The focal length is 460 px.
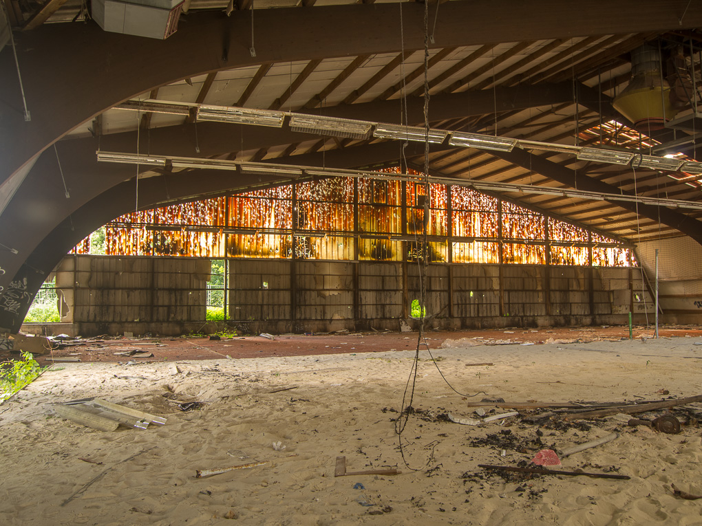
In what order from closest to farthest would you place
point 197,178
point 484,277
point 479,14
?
point 479,14 < point 197,178 < point 484,277

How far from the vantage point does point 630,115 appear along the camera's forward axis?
10.8m

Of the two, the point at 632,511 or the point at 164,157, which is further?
the point at 164,157

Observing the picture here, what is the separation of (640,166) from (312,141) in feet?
31.4

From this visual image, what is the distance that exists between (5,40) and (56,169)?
566 cm

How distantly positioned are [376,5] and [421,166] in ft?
49.2

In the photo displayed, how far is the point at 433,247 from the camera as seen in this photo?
71.3 feet

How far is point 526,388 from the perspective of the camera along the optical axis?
22.6 feet

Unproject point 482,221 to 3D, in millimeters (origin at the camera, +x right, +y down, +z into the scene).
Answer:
(6451, -2062, 22550)

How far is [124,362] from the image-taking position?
1086 centimetres

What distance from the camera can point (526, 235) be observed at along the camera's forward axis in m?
23.4

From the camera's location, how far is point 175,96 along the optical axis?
9095mm

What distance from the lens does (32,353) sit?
1226 centimetres

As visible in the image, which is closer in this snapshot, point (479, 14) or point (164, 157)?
point (479, 14)

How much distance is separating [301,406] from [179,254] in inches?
559

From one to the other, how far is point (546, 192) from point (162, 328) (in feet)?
48.8

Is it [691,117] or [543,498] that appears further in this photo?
[691,117]

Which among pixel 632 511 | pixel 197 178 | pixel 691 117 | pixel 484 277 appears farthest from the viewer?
pixel 484 277

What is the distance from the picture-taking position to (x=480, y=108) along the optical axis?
1296 centimetres

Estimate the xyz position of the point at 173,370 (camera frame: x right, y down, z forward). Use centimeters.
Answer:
(-357, 217, 946)

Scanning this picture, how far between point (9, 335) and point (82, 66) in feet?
32.6

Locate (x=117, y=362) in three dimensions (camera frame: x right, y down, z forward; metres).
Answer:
(-5.37, 2.30, 10.87)

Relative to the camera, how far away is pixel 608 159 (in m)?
10.8
